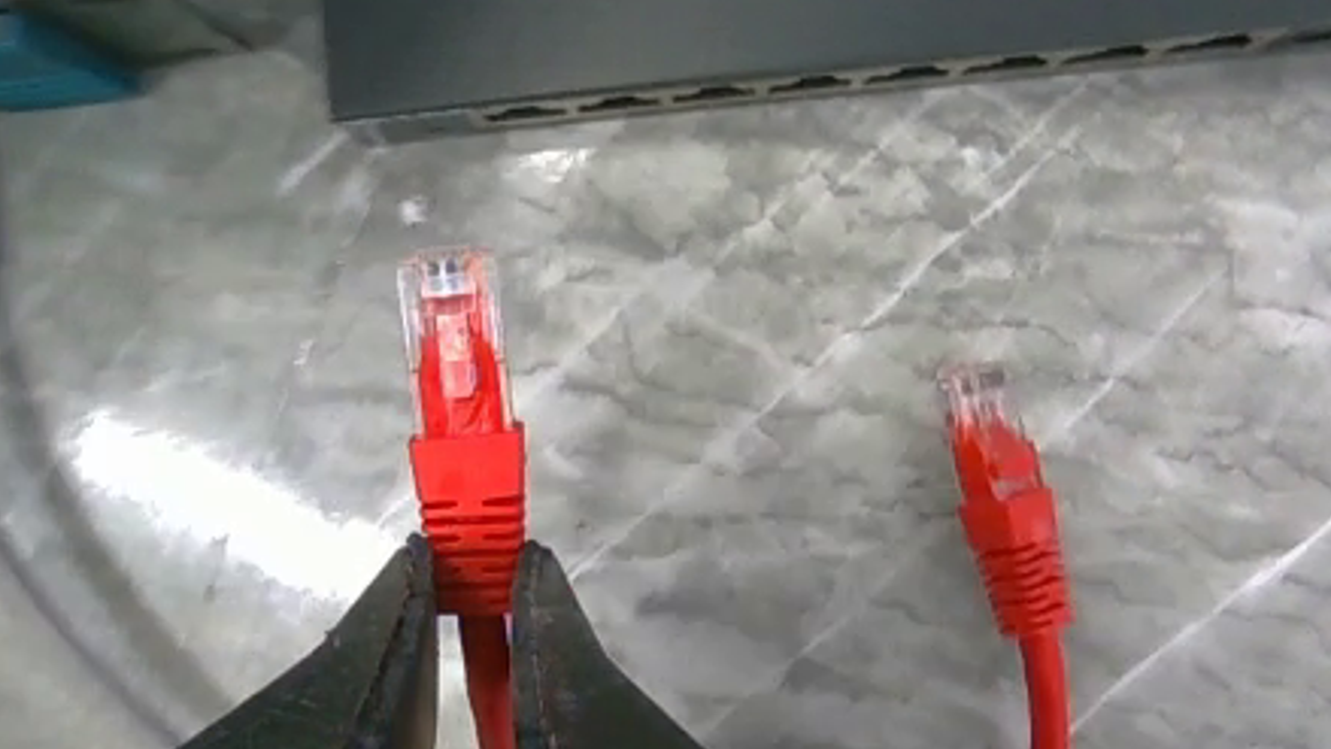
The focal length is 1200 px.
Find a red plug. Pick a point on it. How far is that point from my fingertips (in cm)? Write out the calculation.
Where the fingertips would meet: pixel (474, 582), depth: about 14.9 cm
Red plug: pixel (1011, 513), depth: about 18.2 cm
Forward = object depth - fingertip depth = 18.2 - 14.9 = 3.3 cm
Right of the fingertips: about 8.1 cm
Down from the fingertips: about -0.6 cm
Straight-line distance = sqrt(forward^2 + right^2 + down^2) = sqrt(3.3^2 + 8.1^2 + (-0.6)^2) = 8.8 cm
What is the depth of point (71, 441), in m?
0.212
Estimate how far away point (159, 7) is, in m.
0.171
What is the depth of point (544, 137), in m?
0.198
